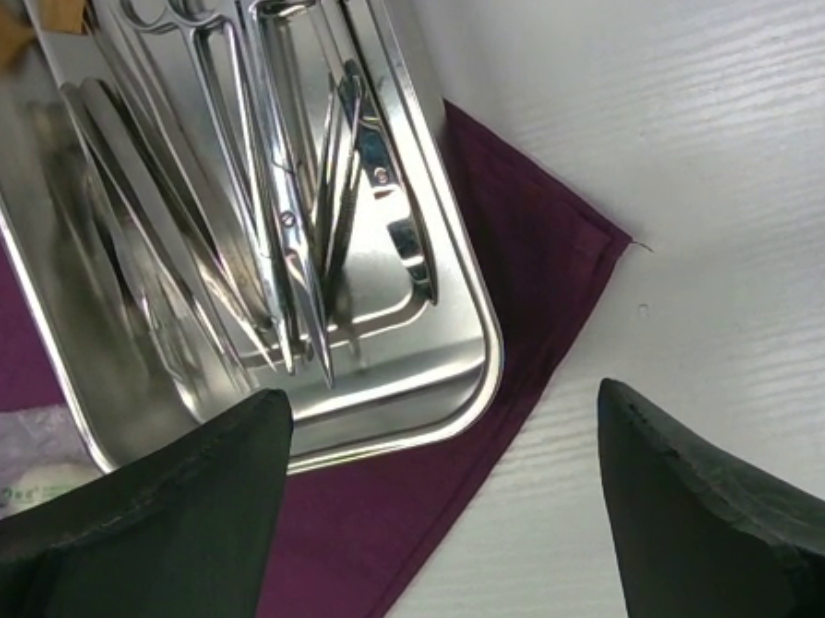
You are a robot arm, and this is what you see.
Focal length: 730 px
How far must you still advance to be level with the cloth at (x=362, y=524) (cm)? Digits only. -> 3.4
What left-right shift would put the TCP in line with the scissors at (x=268, y=196) (cm)? -> left by 6.4
Along the direction of approach, how far does the scissors at (x=268, y=196) lie ahead of the tips (cm)? Digits only. -> 11.5
Am I to the right of the cloth at (x=362, y=524), meaning I should slide left? -> Yes.
